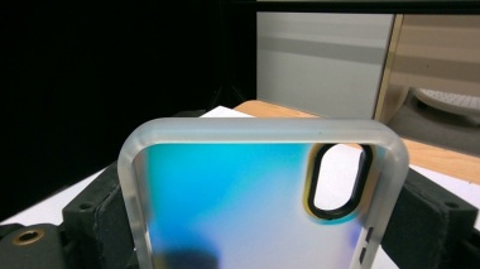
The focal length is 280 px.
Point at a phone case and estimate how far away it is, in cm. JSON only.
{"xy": [230, 224], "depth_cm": 7.8}
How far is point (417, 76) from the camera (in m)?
1.208
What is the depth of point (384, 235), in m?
0.082
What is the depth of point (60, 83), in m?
0.942
